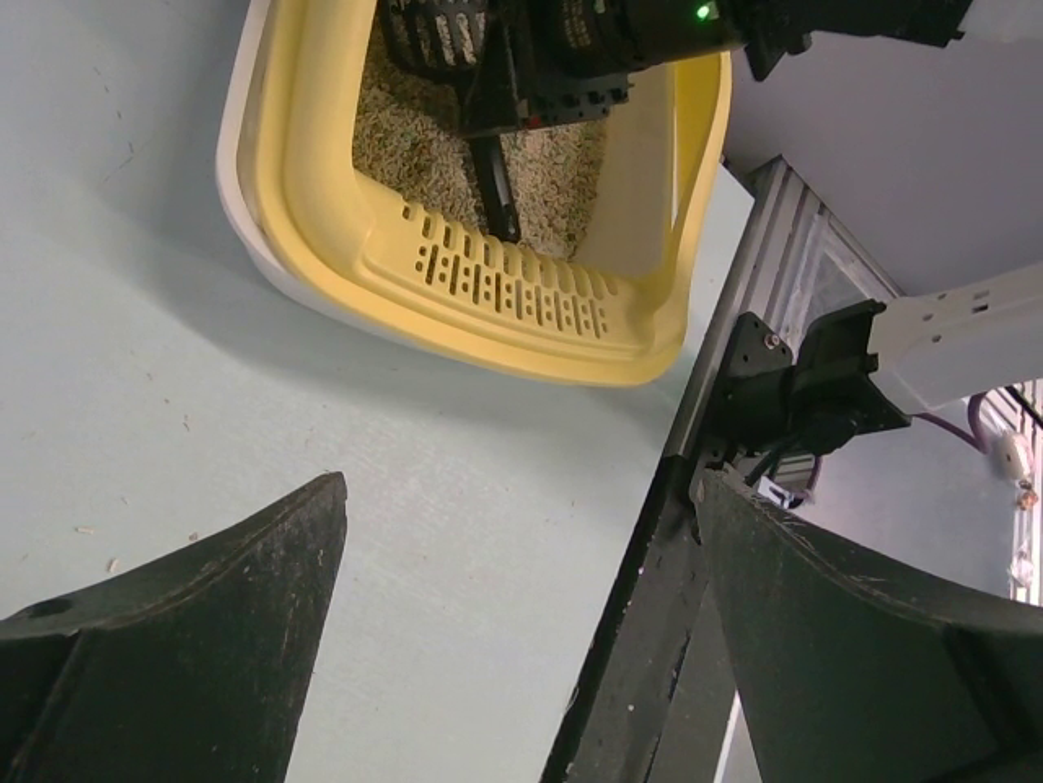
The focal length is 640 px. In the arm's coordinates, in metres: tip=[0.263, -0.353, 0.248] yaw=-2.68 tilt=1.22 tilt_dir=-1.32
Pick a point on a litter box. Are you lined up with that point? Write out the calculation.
Litter box: pixel (522, 294)
Where the gripper would land if it went straight down: (303, 534)
Gap right in the picture ≈ 0.081 m
Gap up in the picture ≈ 0.120 m
Picture right, in the arm's axes = (cos(yaw), sin(yaw)) = (cos(-2.68), sin(-2.68)) = (-0.895, -0.445)
Picture up, in the arm's axes = (-sin(yaw), cos(yaw)) = (0.445, -0.895)
Move = gap right * picture right + gap up * picture up = 0.081 * (-0.895, -0.445) + 0.120 * (0.445, -0.895) = (-0.019, -0.143) m
New position = tip + move = (0.263, -0.353) + (-0.019, -0.143) = (0.244, -0.496) m
Length of the move = sqrt((-0.019)^2 + (-0.143)^2) = 0.144 m
Lined up (within 0.02 m)? 0.144 >= 0.02, so no
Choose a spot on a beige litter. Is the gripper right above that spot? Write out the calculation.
Beige litter: pixel (409, 147)
Where the gripper would land if it went straight down: (303, 534)
Gap right in the picture ≈ 0.037 m
Gap up in the picture ≈ 0.241 m
Picture right, in the arm's axes = (cos(yaw), sin(yaw)) = (cos(-2.68), sin(-2.68)) = (-0.895, -0.445)
Picture up, in the arm's axes = (-sin(yaw), cos(yaw)) = (0.445, -0.895)
Move = gap right * picture right + gap up * picture up = 0.037 * (-0.895, -0.445) + 0.241 * (0.445, -0.895) = (0.074, -0.232) m
New position = tip + move = (0.263, -0.353) + (0.074, -0.232) = (0.337, -0.585) m
Length of the move = sqrt(0.074^2 + (-0.232)^2) = 0.244 m
Lined up (within 0.02 m)? 0.244 >= 0.02, so no
